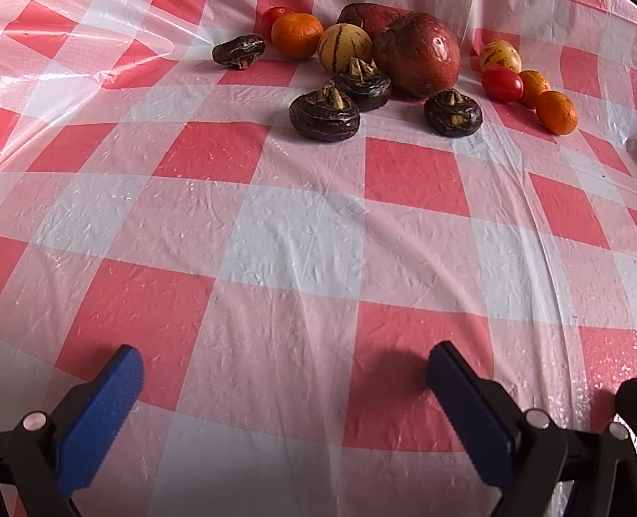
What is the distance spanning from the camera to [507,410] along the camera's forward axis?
0.07m

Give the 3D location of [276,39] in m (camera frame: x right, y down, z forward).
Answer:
(-0.031, -0.184, 0.244)

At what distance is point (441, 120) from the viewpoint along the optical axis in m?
0.20

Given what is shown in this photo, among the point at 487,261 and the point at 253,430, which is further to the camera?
the point at 487,261

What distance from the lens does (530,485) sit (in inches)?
1.87

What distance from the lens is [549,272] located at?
14.7 cm

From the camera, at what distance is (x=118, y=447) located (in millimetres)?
90

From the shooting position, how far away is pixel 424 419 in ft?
0.35

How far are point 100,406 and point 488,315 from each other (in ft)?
0.47

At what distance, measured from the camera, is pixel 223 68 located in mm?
250

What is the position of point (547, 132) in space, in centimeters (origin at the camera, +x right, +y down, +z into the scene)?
(20.3, -10.7, 23.6)

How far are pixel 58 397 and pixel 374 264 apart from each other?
0.14 m

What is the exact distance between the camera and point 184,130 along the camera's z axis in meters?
0.19

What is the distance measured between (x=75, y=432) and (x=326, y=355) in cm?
8.5

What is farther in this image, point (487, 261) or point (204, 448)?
point (487, 261)

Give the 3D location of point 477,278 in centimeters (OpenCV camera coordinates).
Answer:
(7.1, 0.9, 14.2)

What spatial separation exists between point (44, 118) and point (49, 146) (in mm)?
35

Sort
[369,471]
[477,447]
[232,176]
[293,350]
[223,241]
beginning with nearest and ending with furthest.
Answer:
1. [477,447]
2. [369,471]
3. [293,350]
4. [223,241]
5. [232,176]

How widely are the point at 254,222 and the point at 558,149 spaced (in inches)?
9.82

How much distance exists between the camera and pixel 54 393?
3.76 inches

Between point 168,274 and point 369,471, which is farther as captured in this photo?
point 168,274

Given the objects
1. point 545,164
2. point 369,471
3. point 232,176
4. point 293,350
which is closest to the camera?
point 369,471

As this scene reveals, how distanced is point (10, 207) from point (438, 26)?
31.0 centimetres
